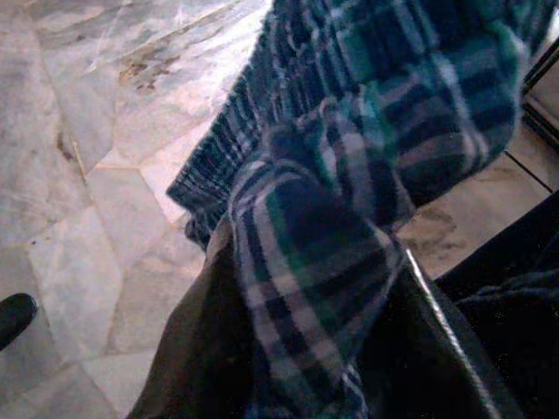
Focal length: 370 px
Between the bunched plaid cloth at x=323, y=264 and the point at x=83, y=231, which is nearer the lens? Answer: bunched plaid cloth at x=323, y=264
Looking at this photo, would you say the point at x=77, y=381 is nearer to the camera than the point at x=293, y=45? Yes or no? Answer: no
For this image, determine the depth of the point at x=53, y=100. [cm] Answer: 89.8
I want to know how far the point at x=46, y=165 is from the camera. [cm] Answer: 82.8
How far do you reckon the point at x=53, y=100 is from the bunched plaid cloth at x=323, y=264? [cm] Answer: 104.9
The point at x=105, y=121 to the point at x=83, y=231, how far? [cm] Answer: 28.7
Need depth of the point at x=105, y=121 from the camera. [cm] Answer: 89.6
